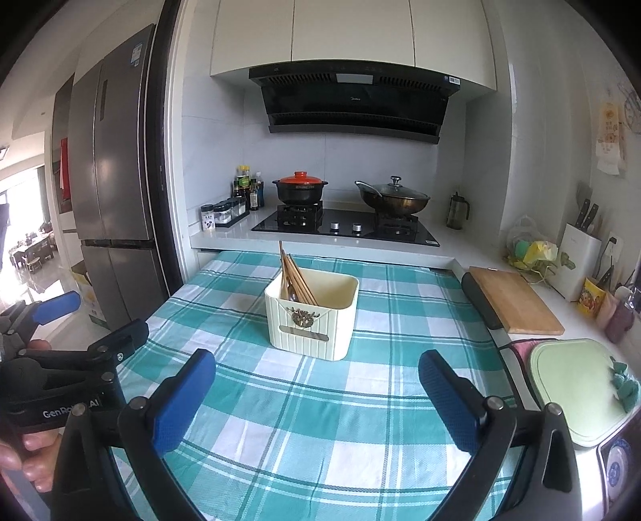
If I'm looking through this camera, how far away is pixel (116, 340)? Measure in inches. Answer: 4 inches
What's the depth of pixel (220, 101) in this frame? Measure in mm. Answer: 895 millimetres
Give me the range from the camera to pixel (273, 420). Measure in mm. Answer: 337 millimetres
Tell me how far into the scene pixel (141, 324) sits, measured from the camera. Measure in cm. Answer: 13 centimetres
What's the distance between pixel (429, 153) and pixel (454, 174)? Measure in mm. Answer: 185 millimetres
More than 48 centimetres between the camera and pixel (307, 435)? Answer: No
